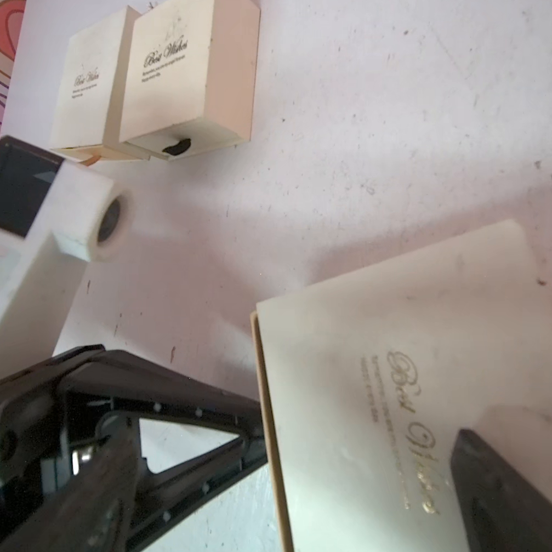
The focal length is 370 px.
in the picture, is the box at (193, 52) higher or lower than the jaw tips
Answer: higher
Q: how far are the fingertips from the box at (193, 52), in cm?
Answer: 18.7
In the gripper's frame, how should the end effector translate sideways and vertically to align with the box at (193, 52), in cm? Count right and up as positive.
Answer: -5.7, 8.4
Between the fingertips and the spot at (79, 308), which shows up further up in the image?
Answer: the spot at (79, 308)
